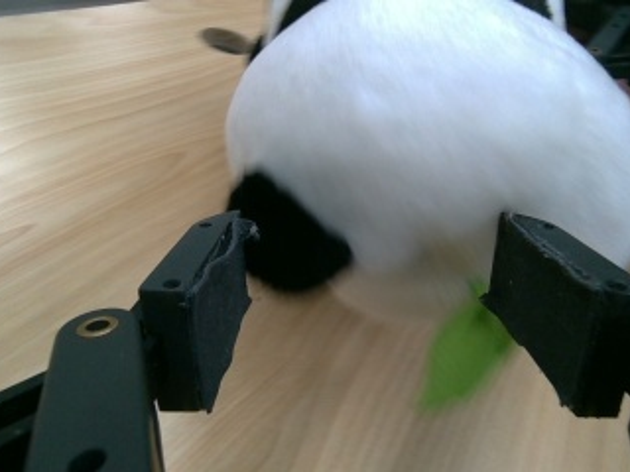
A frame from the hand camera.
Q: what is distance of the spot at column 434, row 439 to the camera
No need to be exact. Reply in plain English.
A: I'd say 20 cm.
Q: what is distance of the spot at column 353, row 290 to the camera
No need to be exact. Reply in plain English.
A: I'd say 15 cm.
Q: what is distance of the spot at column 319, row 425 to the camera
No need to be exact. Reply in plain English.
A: I'd say 19 cm.
